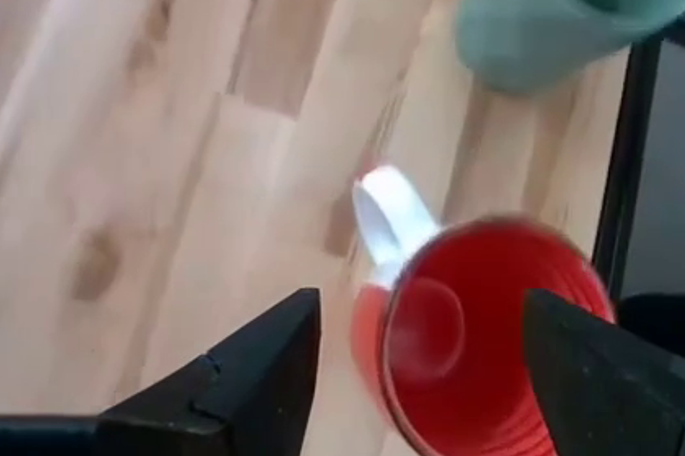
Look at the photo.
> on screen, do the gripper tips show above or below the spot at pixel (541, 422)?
above
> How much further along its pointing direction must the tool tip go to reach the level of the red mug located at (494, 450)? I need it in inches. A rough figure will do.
roughly 2 inches
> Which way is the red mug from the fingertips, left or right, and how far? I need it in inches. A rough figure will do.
1 inch to the right
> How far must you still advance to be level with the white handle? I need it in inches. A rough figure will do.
roughly 3 inches
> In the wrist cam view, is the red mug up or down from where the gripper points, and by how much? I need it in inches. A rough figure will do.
3 inches down
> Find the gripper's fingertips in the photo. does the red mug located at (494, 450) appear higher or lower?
lower
